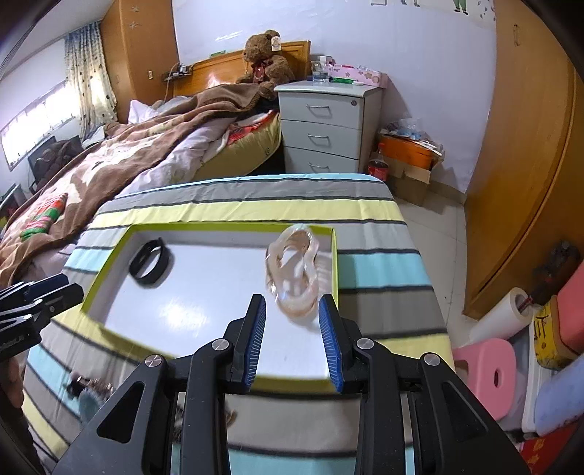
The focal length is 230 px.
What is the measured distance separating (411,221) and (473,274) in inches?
16.83

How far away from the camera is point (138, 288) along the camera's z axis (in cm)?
22.2

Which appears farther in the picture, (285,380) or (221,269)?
(221,269)

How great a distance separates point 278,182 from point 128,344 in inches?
12.39

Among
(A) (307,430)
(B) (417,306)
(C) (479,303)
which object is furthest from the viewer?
(C) (479,303)

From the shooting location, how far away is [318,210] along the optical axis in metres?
0.301

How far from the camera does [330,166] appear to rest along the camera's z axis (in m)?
0.975

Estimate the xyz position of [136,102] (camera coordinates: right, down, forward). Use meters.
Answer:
(-1.356, -1.256, 1.322)

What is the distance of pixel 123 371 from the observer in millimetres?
154

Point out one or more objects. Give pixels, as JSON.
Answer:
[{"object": "pink stool", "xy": [489, 373]}, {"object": "black wristband", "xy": [150, 262]}]

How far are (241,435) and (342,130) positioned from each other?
966 mm

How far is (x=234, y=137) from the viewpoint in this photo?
84.6 cm

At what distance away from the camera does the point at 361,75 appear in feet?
2.717

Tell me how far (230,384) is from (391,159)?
1138 mm

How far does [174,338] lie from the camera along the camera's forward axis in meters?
0.182

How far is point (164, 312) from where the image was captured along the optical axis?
202mm

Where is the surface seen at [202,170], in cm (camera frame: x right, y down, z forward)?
(-31.9, -27.0, 74.0)

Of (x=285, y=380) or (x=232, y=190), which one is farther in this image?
(x=232, y=190)
